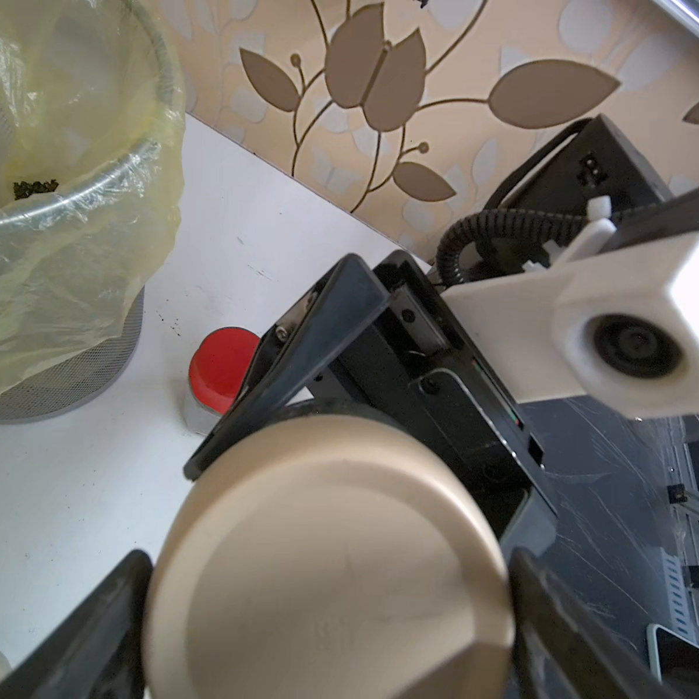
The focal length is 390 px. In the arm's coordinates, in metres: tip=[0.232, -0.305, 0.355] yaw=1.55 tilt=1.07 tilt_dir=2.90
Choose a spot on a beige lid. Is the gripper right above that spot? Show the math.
Beige lid: pixel (329, 563)
Going straight down, the gripper lands at: (331, 570)
Error right in the image ≈ -0.007 m
Error up in the image ≈ 0.000 m
Image right, in the arm's axes = (cos(yaw), sin(yaw)) = (cos(1.55), sin(1.55)) = (0.021, 1.000)
Image up, in the arm's axes = (-sin(yaw), cos(yaw)) = (-1.000, 0.021)
Move = error right · image right + error up · image up = -0.007 · (0.021, 1.000) + 0.000 · (-1.000, 0.021) = (0.000, -0.007) m
Goal = tip + move = (0.232, -0.305) + (0.000, -0.007) = (0.232, -0.312) m
Distance to move = √(0.000² + (-0.007)²) = 0.007 m
Lined up (within 0.02 m)? 0.007 < 0.02, so yes
